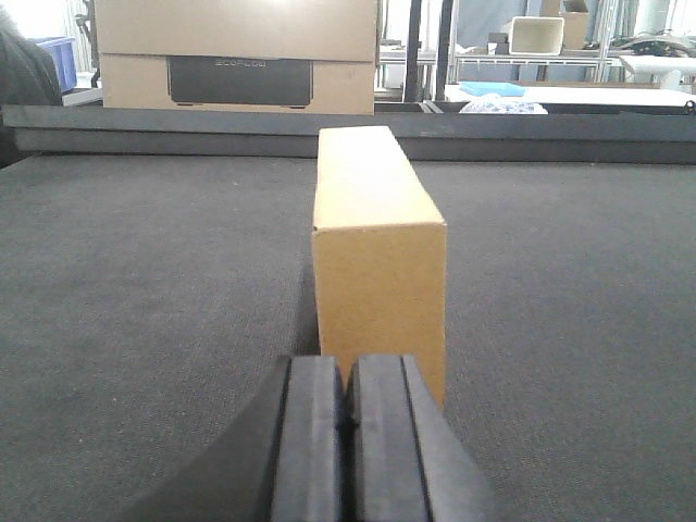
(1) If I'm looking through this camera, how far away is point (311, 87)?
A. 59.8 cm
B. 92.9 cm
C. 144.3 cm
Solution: B
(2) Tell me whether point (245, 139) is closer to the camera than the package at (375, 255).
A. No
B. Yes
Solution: A
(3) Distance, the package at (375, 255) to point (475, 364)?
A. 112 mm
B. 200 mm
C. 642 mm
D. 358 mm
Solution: B
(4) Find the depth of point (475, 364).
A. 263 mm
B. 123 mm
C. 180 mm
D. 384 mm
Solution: D
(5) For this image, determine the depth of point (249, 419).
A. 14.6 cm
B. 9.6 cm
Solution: B
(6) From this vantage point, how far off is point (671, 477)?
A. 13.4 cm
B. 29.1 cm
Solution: B
